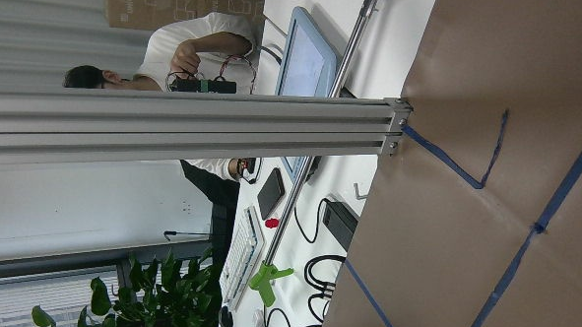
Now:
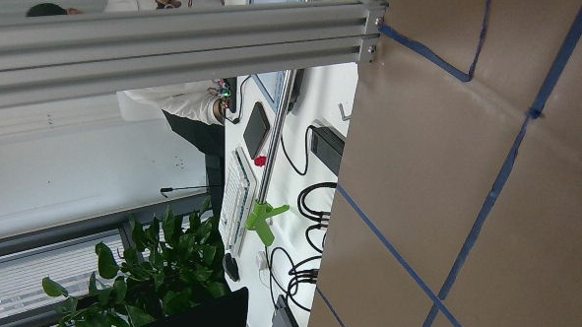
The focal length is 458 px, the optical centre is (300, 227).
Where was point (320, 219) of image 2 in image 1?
[324, 288]
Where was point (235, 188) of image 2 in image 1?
[242, 245]
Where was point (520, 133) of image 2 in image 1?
[524, 244]
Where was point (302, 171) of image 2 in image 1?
[311, 240]
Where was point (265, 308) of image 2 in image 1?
out of view
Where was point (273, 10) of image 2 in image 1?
[309, 105]
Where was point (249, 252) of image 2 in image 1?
[247, 308]
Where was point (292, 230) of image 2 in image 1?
[294, 294]
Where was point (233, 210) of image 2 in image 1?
[237, 265]
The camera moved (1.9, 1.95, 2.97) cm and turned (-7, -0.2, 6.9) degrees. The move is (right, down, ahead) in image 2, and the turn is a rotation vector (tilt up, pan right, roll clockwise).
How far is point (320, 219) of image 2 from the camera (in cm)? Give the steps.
Same point in image 1: (324, 288)
Lens distortion: small
With the camera's turn undone = (324, 288) rotated by (7, 0.2, -6.9) degrees = (329, 228)
Shift in x = 329 - 320 = 9 px, too small to triangulate
Depth ≈ 83.6 cm
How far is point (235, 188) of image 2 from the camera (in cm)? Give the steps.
Same point in image 1: (242, 245)
Lens distortion: small
With the camera's turn undone = (242, 245) rotated by (7, 0.2, -6.9) degrees = (243, 196)
Shift in x = 243 - 235 = 8 px, too small to triangulate
Depth ≈ 126.4 cm
